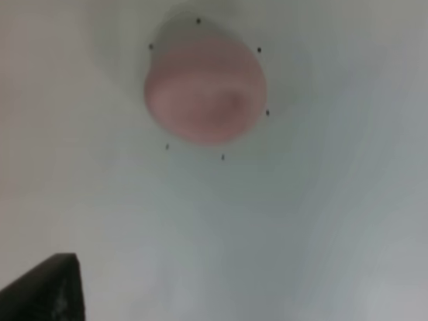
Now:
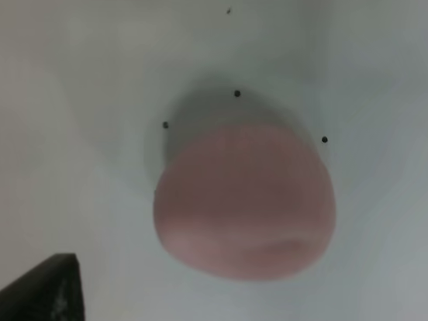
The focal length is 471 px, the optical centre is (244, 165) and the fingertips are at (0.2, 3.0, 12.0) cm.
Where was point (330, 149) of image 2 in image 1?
[264, 56]
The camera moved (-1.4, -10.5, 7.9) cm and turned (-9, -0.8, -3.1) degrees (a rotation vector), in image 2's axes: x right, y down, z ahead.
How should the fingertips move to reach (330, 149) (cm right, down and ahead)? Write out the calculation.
In image 1: (264, 56)
Lens distortion: small
Without the rotation = (264, 56) rotated by (9, 0.8, 3.1) degrees = (280, -24)
Parallax in y = -24 - 149 = -173 px
Pixels from centre = -24 - 165 = -189 px
Depth = (focal length * move down - pixels from centre * move ahead) / parallax = (471 * (-10.5) - (-189) * 7.9) / (-173) = (-4945.5 - (-1493.1)) / (-173) = -3452.4 / (-173) = 20.0 cm
Right of the camera = (x - centre x) * depth / focal length = (330 - 244) * 20.0 / 471 = 3.7 cm
Down from the camera = (y - centre y) * depth / focal length = (149 - 165) * 20.0 / 471 = -0.7 cm
From the fingertips = (right, down, depth) - fingertips = (3.7, -0.7, 20.0) - (0.2, 3.0, 12.0) = (3.5, -3.7, 8.0) cm
If I closed now, would that point be between the fingertips? no
